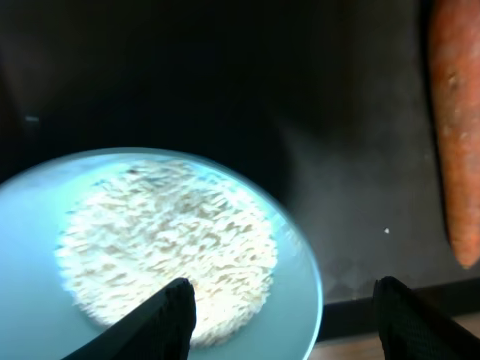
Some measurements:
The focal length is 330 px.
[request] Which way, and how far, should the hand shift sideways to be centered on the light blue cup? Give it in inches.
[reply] left by 3.8 inches
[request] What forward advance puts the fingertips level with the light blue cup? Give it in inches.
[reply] 0.6 inches
